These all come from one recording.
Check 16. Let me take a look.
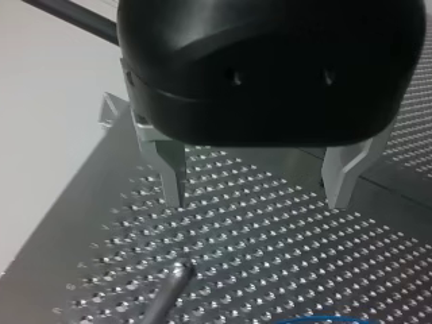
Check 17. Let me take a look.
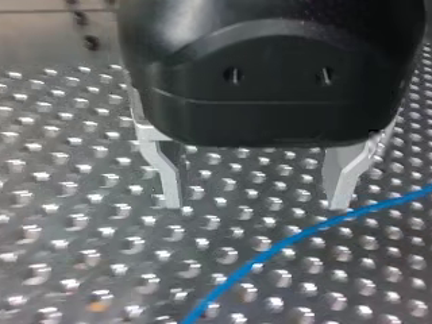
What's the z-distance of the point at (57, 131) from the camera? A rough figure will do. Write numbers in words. Twenty-two centimetres.
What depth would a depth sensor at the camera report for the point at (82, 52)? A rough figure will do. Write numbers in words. Twenty-eight centimetres.
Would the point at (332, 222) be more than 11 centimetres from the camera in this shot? Yes.
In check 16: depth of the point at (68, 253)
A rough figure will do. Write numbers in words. Thirty-four centimetres.
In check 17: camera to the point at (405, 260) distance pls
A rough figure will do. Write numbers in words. Twenty-two centimetres.
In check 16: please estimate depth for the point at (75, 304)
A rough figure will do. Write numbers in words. Thirty-two centimetres.
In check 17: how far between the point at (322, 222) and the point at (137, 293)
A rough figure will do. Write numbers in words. Eleven centimetres.
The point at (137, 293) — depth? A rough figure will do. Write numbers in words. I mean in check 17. Seventeen centimetres.
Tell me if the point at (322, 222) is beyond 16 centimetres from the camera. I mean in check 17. Yes.
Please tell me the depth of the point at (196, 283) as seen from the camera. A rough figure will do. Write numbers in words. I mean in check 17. Eighteen centimetres.
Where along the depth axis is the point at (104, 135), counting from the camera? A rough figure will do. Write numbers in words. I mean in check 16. Forty-four centimetres.
